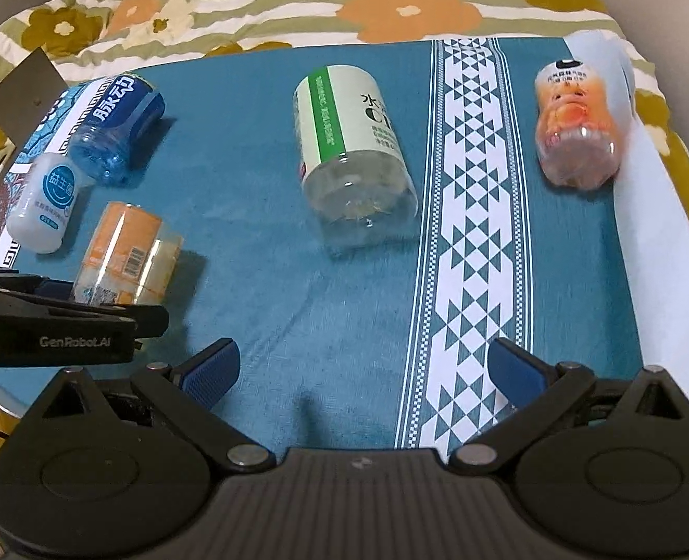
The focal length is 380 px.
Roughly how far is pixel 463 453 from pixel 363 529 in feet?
0.076

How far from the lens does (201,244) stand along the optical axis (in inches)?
10.17

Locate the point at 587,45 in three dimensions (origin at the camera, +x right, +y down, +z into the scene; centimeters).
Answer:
(23.7, -22.5, 27.3)

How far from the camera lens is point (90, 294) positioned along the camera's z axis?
0.613 feet

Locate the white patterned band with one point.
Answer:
[475, 222]

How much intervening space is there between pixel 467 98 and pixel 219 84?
235 mm

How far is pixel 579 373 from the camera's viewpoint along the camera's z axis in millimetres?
80

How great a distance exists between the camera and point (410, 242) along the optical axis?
23.3 centimetres

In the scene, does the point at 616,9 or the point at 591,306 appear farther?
the point at 616,9

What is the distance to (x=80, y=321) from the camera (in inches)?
4.86

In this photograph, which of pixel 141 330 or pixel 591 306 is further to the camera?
pixel 591 306

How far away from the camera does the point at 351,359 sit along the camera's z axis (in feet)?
0.694

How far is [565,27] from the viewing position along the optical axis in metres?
0.529

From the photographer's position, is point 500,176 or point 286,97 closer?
point 500,176

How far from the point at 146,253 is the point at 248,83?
0.214m

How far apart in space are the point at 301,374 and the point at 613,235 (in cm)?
21.3

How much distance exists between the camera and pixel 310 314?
0.226m

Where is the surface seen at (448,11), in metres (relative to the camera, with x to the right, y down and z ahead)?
(0.202, -0.528, 0.616)
